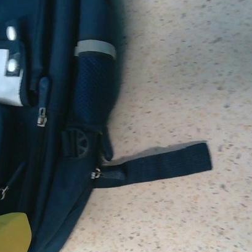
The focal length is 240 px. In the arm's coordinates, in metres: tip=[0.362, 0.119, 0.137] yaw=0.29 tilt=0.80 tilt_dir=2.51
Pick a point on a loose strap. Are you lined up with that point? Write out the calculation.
Loose strap: pixel (160, 163)
Going straight down, the gripper lands at: (227, 194)
Gap right in the picture ≈ -0.062 m
Gap up in the picture ≈ 0.027 m
Picture right, in the arm's axes = (cos(yaw), sin(yaw)) = (cos(0.29), sin(0.29)) = (0.958, 0.286)
Picture up, in the arm's axes = (-sin(yaw), cos(yaw)) = (-0.286, 0.958)
Move = gap right · picture right + gap up · picture up = -0.062 · (0.958, 0.286) + 0.027 · (-0.286, 0.958) = (-0.067, 0.008) m
Goal = tip + move = (0.362, 0.119) + (-0.067, 0.008) = (0.295, 0.127) m
Length of the move = √((-0.067)² + 0.008²) = 0.067 m
Lined up (within 0.02 m)? 0.067 ≥ 0.02, so no
